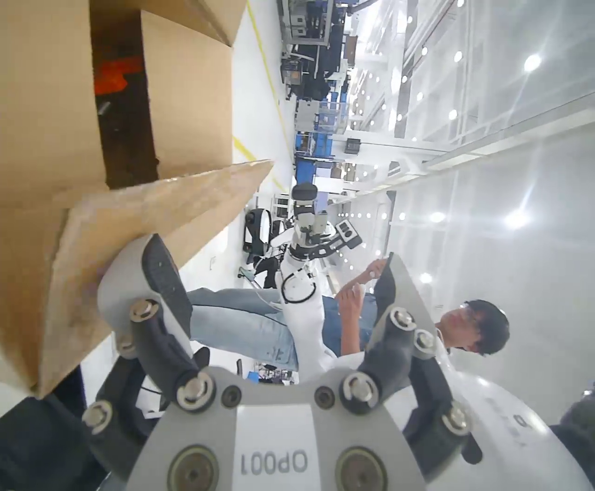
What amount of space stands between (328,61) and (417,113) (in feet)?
12.245

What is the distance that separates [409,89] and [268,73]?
18.237 ft

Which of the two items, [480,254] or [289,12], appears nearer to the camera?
[289,12]

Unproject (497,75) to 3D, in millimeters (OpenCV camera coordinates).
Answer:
(4581, -3531, 4240)

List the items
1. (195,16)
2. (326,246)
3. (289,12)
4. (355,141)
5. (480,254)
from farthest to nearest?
1. (355,141)
2. (480,254)
3. (289,12)
4. (326,246)
5. (195,16)

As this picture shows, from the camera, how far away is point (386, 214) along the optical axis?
25.605 feet

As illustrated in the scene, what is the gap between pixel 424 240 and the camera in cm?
679.8

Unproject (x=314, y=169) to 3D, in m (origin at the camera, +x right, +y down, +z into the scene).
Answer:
(1.044, -2.432, 7.444)

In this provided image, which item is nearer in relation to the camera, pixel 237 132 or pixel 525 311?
pixel 237 132

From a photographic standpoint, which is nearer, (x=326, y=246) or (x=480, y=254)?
(x=326, y=246)

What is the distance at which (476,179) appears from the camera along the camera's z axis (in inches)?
210.40

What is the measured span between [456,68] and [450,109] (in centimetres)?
96.1

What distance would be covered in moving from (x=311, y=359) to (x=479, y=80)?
7186mm

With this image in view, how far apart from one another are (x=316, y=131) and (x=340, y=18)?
318.6 centimetres

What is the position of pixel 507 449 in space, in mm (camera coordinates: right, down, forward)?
(275, 254, 232)

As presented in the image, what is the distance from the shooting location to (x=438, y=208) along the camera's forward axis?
6435mm

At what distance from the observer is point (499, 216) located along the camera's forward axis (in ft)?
15.686

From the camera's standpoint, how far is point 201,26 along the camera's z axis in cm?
21.0

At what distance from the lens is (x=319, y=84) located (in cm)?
518.4

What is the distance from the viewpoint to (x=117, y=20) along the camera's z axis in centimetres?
19.1

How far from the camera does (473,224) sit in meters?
5.401

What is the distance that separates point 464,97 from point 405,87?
199.4cm

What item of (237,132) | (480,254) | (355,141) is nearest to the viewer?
(237,132)
